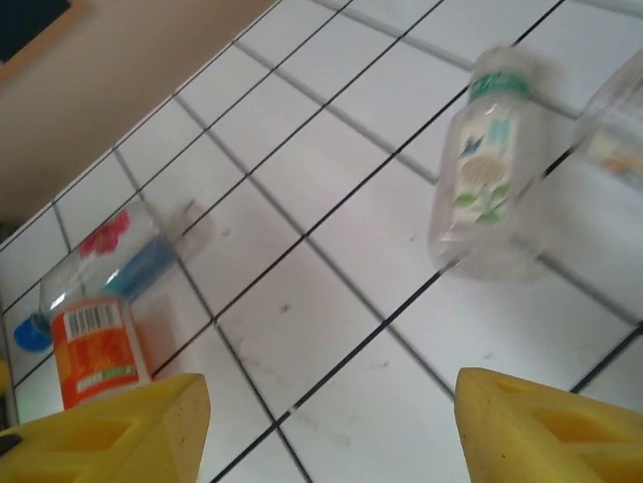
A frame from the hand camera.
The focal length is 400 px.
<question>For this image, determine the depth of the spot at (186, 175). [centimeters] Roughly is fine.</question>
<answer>41 centimeters</answer>
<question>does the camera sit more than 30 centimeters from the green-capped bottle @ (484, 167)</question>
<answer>No</answer>
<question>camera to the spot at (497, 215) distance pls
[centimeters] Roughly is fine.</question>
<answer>21 centimeters</answer>
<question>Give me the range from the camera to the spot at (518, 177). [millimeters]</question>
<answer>217 millimeters</answer>
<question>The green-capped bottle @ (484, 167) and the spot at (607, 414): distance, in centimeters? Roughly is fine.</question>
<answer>18 centimeters</answer>
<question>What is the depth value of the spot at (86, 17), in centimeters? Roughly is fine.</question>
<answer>46 centimeters</answer>
